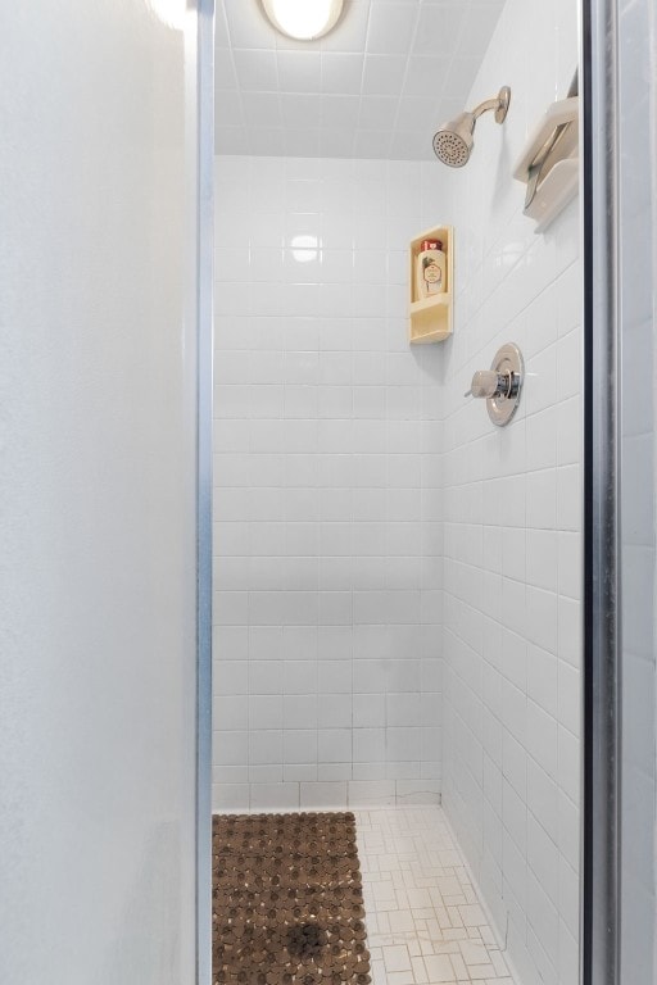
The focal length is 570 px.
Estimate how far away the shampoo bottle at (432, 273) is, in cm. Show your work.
Opposite edges: (429, 238), (429, 298)
Real size ≈ 19.4 cm
Apparent size = 298 − 238 = 60 px
Depth = focal length × real size ÷ apparent size = 570 × 19.4 ÷ 60 = 184.3 cm
